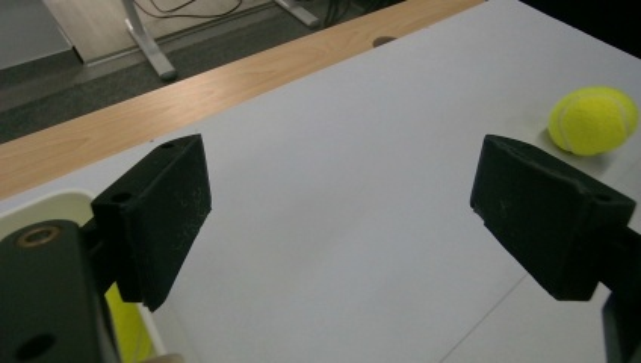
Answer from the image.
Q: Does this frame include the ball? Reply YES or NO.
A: YES.
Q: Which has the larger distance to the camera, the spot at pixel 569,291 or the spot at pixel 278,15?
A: The spot at pixel 278,15.
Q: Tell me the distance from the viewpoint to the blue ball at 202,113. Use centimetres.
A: Not in this picture.
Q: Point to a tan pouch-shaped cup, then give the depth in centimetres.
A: Not in this picture.
